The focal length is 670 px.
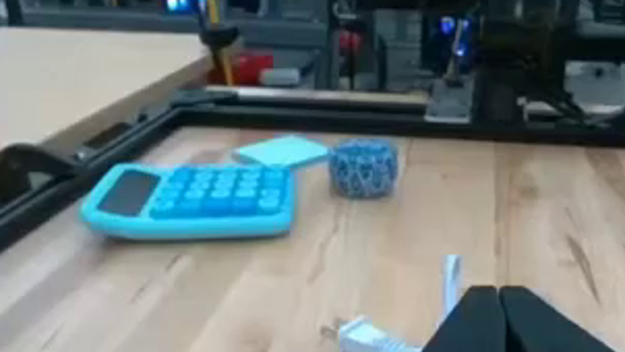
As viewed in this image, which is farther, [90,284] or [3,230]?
[3,230]

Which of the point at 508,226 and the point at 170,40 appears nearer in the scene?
the point at 508,226

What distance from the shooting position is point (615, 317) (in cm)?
39.0

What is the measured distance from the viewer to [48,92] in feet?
3.012

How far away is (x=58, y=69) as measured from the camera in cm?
104.9

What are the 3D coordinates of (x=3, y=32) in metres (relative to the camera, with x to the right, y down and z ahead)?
(-0.545, -0.257, 1.344)

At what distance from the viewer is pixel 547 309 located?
87 millimetres

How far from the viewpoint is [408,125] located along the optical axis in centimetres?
74.8

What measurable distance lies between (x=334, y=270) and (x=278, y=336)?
8.4 cm

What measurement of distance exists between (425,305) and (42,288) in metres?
0.255

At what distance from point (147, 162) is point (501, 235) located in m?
0.368

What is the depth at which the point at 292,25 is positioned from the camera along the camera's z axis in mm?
2751

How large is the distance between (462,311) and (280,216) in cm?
43.3

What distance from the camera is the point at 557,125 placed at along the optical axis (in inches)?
27.87

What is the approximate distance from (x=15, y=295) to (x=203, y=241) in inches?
4.98

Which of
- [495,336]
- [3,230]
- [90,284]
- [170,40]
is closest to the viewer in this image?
[495,336]

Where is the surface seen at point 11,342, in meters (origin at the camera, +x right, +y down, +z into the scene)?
(-0.171, 0.098, 0.424)

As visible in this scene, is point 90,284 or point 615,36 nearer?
point 90,284

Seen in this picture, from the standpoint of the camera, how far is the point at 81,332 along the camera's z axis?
43.0 cm

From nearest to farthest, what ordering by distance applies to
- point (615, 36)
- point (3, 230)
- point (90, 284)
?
point (90, 284) → point (3, 230) → point (615, 36)

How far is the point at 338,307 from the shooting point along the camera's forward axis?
0.431 m

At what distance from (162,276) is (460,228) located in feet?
0.732

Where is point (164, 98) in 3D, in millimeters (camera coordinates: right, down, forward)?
(-195, -105, 975)
